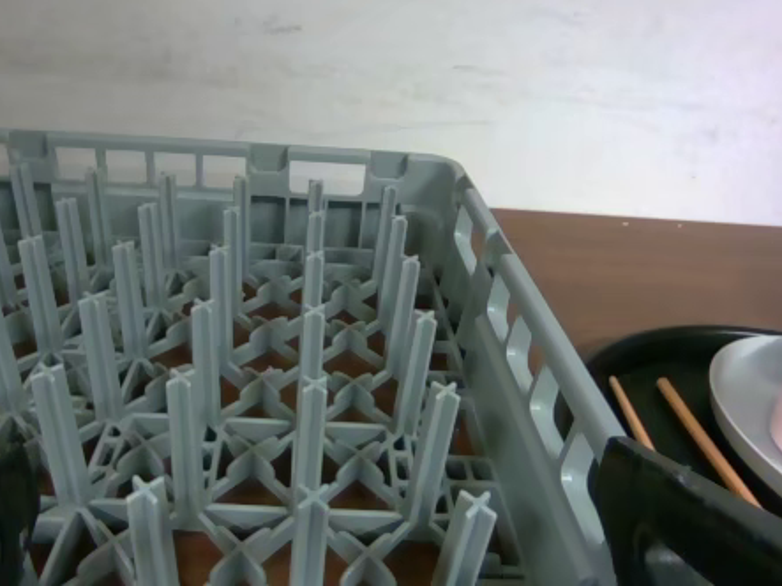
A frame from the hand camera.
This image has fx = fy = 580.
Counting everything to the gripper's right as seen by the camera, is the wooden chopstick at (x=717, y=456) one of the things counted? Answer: yes
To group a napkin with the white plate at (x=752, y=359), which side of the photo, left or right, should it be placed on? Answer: right
